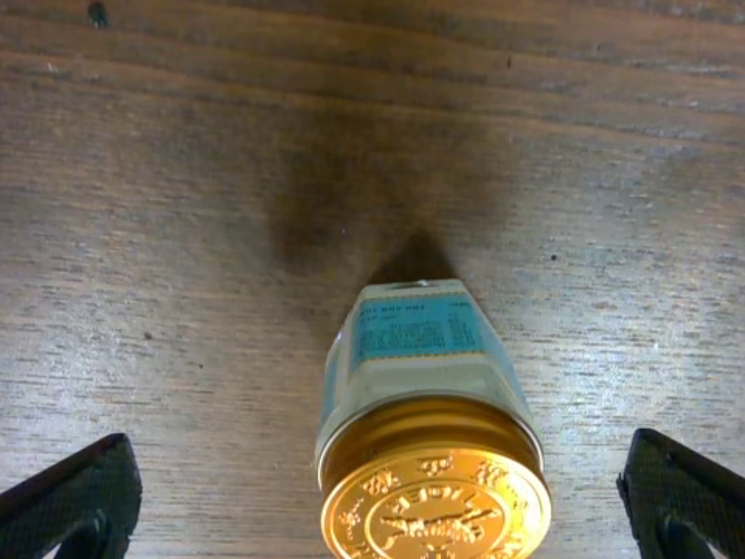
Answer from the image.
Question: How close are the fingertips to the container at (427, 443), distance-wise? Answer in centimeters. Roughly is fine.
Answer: 2cm, roughly.

